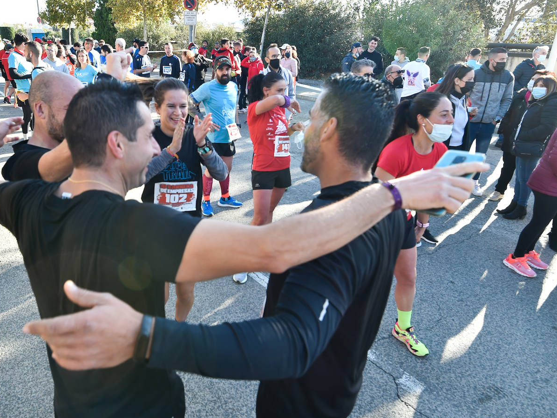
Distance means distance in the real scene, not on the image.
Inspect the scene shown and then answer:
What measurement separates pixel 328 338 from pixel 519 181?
5840 mm

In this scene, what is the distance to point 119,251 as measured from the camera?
1.11 m

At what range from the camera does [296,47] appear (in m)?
20.8

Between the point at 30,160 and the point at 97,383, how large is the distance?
1467 millimetres

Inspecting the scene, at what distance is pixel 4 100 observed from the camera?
489 inches

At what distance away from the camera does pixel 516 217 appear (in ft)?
19.2

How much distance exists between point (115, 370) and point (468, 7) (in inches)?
1190

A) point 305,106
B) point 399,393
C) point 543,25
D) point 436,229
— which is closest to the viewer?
point 399,393

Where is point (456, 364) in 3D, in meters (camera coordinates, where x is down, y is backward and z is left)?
(1.20, -3.05, -1.37)

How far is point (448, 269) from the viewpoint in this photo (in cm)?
446

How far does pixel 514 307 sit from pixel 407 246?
185 centimetres

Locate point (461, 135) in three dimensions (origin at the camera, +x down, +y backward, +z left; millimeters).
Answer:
(-954, -5165, -2390)

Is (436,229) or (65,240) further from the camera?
(436,229)

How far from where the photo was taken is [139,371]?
130cm

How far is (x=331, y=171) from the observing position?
1512 millimetres

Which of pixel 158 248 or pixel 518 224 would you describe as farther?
pixel 518 224

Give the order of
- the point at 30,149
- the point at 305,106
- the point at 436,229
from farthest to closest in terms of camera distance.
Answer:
the point at 305,106 > the point at 436,229 > the point at 30,149

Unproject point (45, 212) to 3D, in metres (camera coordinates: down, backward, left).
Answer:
(0.01, -1.24, 0.73)

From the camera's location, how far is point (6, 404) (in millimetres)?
2453

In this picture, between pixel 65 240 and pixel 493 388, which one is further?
pixel 493 388

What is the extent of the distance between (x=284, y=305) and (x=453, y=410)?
224 cm

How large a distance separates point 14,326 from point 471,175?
11.5 ft

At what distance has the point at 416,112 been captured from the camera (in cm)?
337
